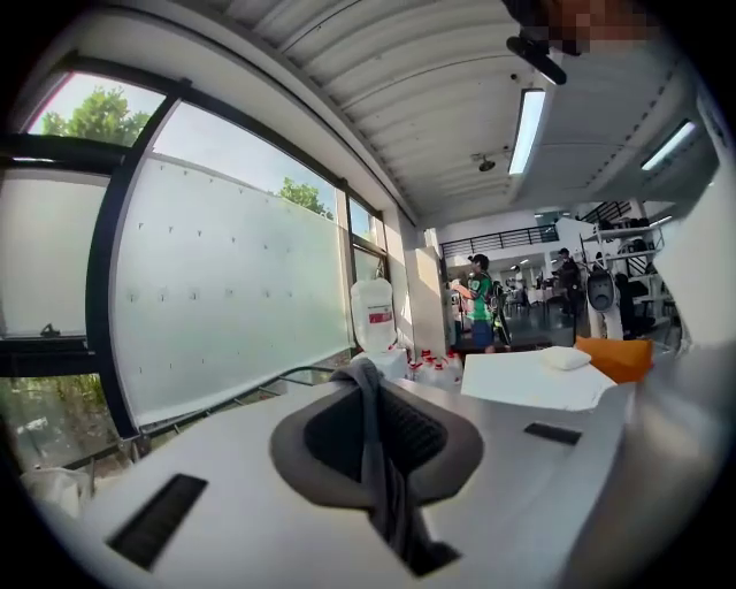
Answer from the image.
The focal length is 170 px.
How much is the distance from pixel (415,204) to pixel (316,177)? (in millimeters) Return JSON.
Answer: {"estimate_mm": 2117}
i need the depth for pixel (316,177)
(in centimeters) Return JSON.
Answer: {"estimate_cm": 149.2}
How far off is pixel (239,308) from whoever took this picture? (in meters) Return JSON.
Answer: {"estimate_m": 0.825}
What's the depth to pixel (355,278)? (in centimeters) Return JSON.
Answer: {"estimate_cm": 175.9}
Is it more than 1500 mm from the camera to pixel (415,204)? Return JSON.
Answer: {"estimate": true}
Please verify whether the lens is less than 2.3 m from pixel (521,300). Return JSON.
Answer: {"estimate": false}
